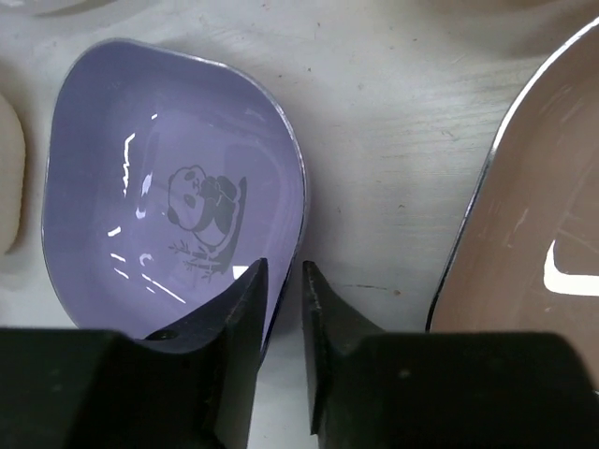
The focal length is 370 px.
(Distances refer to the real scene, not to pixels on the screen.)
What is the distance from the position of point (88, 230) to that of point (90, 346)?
0.19 meters

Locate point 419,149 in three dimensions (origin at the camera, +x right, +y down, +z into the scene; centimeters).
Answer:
(4.4, -3.0, 13.6)

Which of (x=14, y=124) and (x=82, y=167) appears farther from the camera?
(x=14, y=124)

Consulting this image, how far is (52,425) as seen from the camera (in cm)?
3.1

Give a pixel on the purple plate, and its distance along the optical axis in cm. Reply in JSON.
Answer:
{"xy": [159, 187], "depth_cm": 19.6}

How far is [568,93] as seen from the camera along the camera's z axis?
0.11 meters

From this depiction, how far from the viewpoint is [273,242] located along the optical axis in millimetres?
169

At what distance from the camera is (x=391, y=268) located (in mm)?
147

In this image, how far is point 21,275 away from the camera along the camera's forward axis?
277mm

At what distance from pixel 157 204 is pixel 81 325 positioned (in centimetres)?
7.3

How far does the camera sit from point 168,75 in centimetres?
16.7

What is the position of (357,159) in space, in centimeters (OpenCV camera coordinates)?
(2.3, -2.8, 14.7)

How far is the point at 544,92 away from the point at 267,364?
0.520 feet

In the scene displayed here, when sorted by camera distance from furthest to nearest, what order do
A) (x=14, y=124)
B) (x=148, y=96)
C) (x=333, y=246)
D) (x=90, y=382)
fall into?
(x=14, y=124), (x=148, y=96), (x=333, y=246), (x=90, y=382)

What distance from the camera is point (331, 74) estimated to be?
14.7cm

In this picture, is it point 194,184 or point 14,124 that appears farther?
point 14,124

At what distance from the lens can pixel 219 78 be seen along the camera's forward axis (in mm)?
161

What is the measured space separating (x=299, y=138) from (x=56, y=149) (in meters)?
0.12
